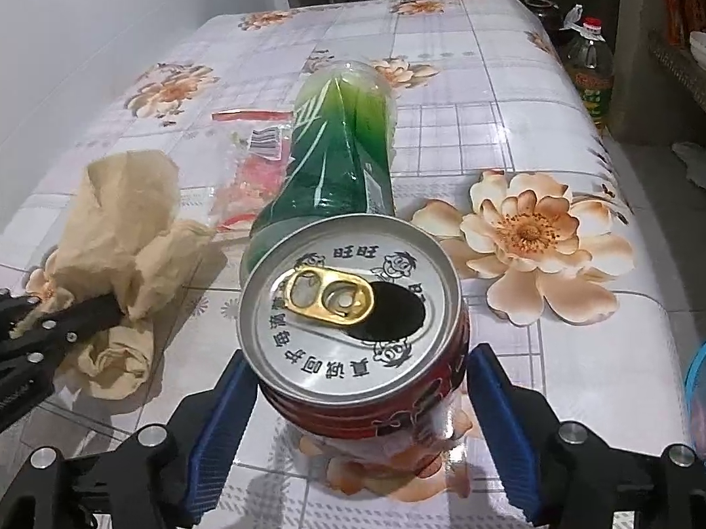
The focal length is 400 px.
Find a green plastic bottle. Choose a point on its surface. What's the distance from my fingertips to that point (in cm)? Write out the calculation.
Where the fingertips would meet: pixel (363, 367), depth ≈ 12.9 cm
Green plastic bottle: pixel (338, 158), depth ≈ 18.5 cm
Forward = object depth - fingertip depth = 18.5 - 12.9 = 5.6 cm
Right of the fingertips ≈ -1.1 cm
Down from the fingertips ≈ -8.2 cm
Straight-line distance = √(forward² + right² + down²) = √(5.6² + (-1.1)² + (-8.2)²) = 10.0 cm
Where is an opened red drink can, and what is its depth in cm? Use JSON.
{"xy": [358, 328], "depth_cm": 9.5}
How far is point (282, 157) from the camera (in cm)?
30.3
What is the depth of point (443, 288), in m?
0.098
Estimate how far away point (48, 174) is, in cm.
36.0
